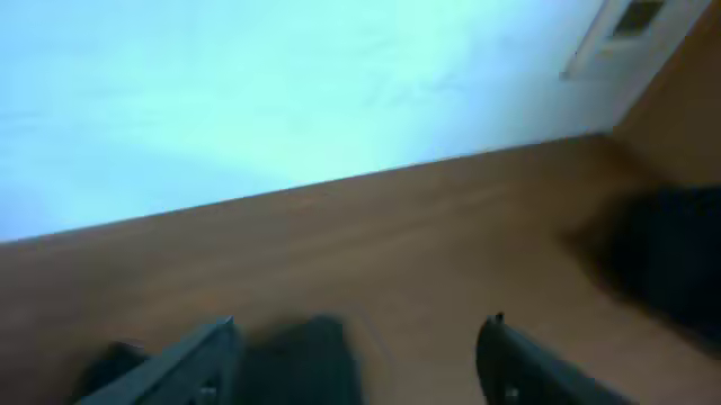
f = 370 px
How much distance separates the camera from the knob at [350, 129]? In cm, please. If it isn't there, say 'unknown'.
unknown
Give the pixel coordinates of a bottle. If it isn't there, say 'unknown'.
unknown
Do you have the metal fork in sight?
No
What's the camera's distance to pixel [400, 312]? In cm, please.
39.5 centimeters
Locate a dark cloth and estimate the distance from the camera (cm). If it isn't there, say 'unknown'.
[301, 359], 34.5 centimeters
